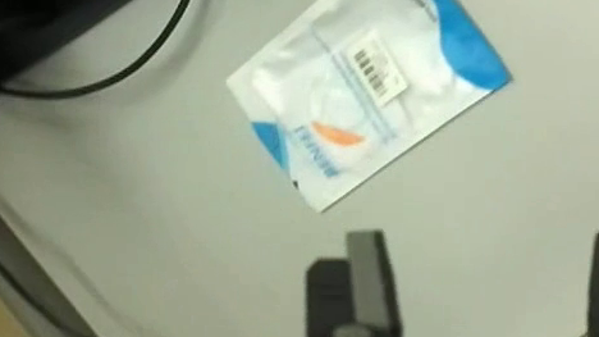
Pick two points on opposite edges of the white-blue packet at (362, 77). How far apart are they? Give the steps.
Physical span: about 13.5 cm
Edges: (309, 9), (415, 144)
Apparent span = sqrt((415 - 309)^2 + (144 - 9)^2) = 172 px
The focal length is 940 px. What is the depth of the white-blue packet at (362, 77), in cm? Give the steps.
Distance from the camera = focal length * physical span / apparent span = 940 * 13.5 / 172 = 73.8 cm
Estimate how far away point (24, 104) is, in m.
0.920
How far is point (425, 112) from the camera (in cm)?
71.3
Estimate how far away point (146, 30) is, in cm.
82.6
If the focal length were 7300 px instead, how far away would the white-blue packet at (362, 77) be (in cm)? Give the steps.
Distance from the camera = focal length * physical span / apparent span = 7300 * 13.5 / 172 = 573.0 cm
